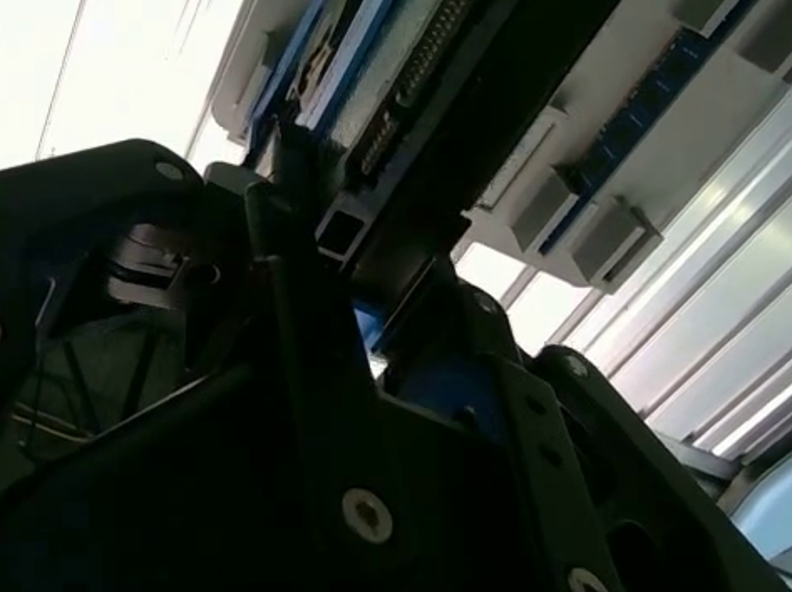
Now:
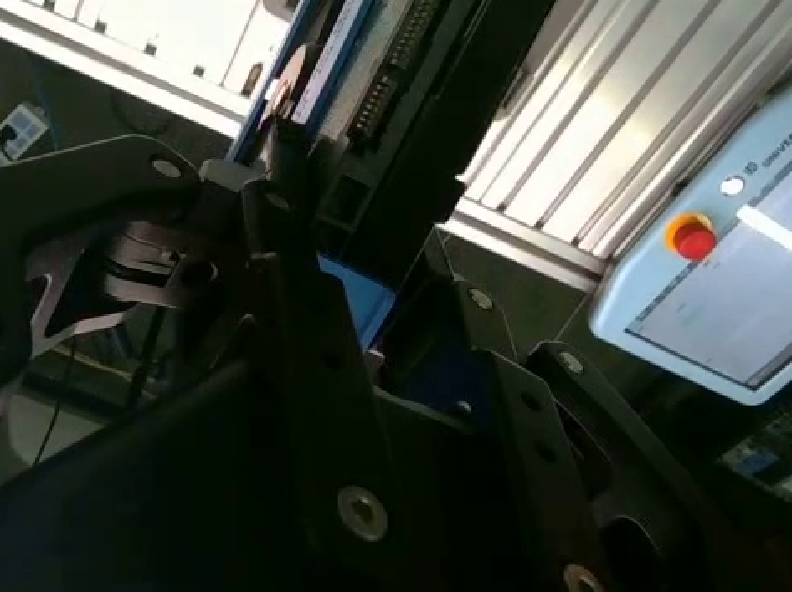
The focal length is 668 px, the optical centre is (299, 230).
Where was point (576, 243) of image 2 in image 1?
[689, 439]
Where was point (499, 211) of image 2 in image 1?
hidden
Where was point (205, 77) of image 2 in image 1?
hidden
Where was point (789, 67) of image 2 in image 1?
out of view
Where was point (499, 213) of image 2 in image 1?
hidden
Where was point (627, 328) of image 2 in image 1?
hidden
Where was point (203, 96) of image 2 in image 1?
hidden
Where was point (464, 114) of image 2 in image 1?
moved
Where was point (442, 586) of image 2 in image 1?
on the gripper
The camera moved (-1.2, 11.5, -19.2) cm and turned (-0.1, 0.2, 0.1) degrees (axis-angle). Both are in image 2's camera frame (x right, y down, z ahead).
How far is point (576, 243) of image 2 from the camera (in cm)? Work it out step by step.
In image 1: (689, 439)
Lens distortion: small
With the camera's turn undone = (689, 439) rotated by (0.1, -0.2, -0.1) degrees = (686, 437)
Parallax in y = 437 - 243 = 194 px
Pixels from centre = 437 - 230 = 207 px
Depth = (focal length * move down - pixels from centre * move ahead) / parallax = (668 * 11.5 - 207 * (-19.2)) / 194 = (7682 - (-3974.4)) / 194 = 11656.4 / 194 = 60.1 cm
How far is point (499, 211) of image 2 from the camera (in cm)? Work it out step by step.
In image 1: hidden, so can't triangulate
Depth ≈ 57.9 cm
